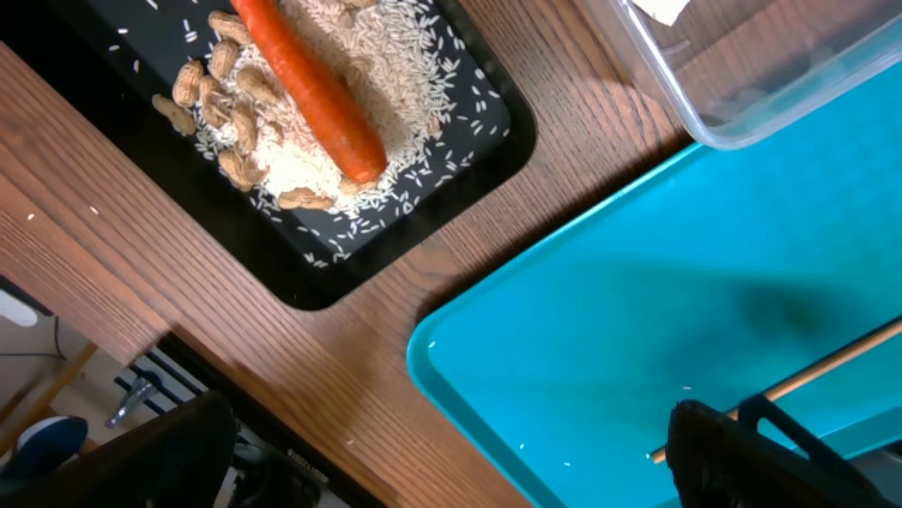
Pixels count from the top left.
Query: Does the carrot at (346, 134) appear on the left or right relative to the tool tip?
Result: Left
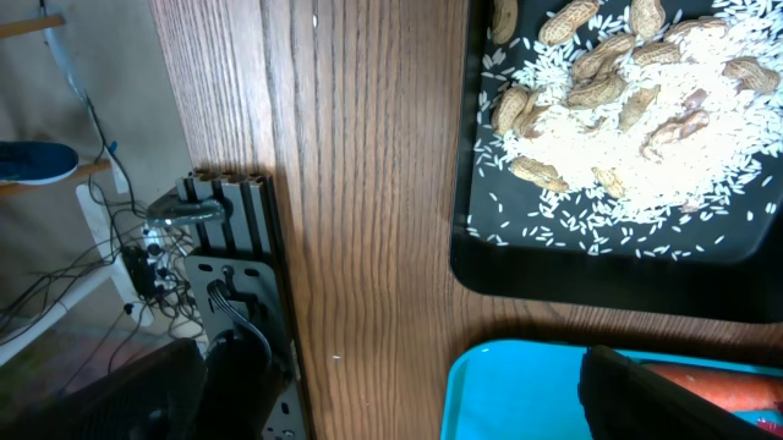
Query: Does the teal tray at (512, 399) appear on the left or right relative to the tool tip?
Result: Right
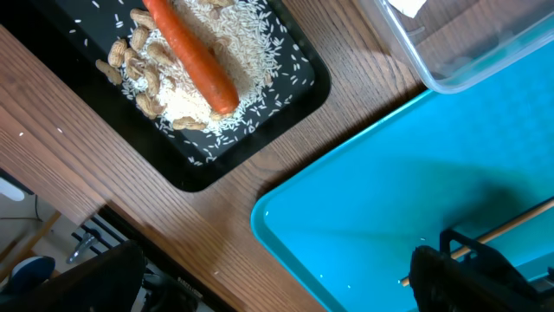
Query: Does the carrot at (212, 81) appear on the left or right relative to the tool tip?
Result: Left
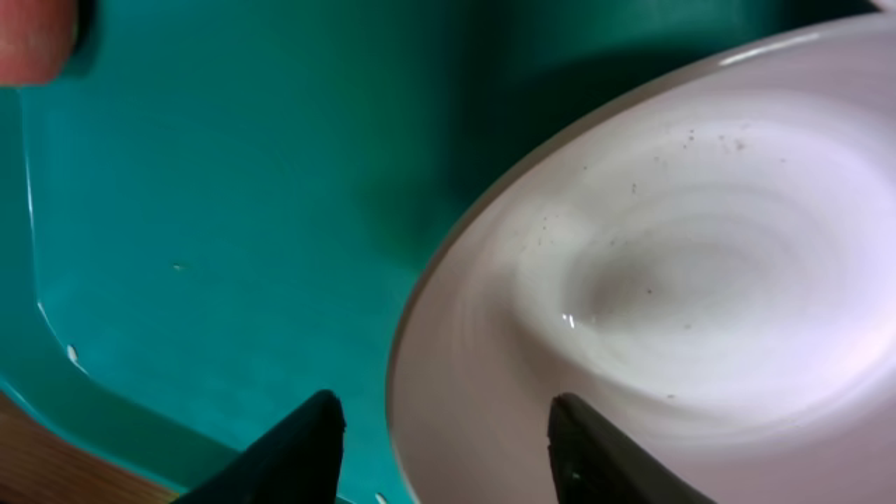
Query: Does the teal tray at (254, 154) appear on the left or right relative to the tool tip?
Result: Left
